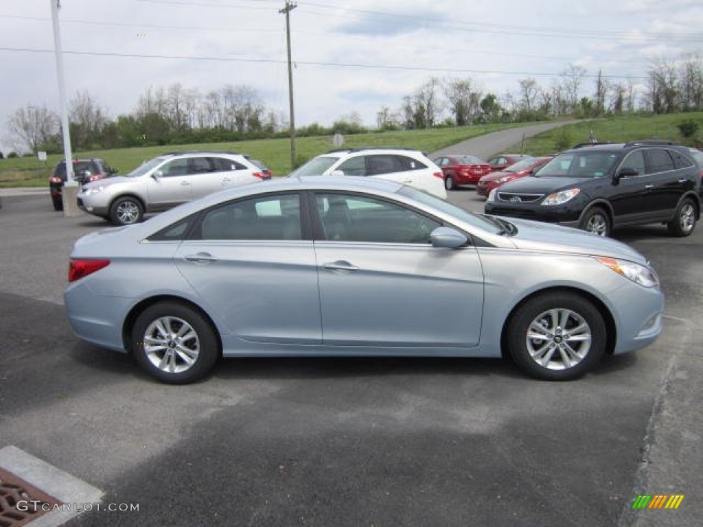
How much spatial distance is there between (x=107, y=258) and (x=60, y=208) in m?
18.0

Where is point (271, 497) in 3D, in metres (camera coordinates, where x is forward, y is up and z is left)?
(3.09, -1.21, 0.41)

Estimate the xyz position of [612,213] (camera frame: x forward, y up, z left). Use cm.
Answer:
(988, 82, -430)

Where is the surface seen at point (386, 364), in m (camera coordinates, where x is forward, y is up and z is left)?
(4.87, -0.83, -0.29)

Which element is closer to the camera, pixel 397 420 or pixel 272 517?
pixel 272 517

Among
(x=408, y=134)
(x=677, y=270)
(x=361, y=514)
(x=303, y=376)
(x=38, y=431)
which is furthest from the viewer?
(x=408, y=134)

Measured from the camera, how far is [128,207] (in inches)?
563

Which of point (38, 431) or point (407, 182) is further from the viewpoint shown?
point (407, 182)

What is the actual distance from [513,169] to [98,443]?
1881 centimetres

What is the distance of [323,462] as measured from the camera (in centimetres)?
342

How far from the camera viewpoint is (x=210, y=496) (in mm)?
3105

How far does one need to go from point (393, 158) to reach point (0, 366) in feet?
29.6

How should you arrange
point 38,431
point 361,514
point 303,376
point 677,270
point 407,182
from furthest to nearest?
point 407,182 > point 677,270 > point 303,376 > point 38,431 > point 361,514

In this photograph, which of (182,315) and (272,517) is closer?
(272,517)

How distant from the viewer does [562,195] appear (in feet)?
31.2

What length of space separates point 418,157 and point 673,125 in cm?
4652

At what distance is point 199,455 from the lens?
11.6ft

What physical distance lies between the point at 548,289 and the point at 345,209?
1.62 m

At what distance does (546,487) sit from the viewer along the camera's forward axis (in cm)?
312

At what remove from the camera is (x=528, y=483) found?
3.15 meters

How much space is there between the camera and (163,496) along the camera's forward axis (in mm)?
3119

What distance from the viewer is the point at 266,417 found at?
13.2 feet

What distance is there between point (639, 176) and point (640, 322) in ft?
22.3
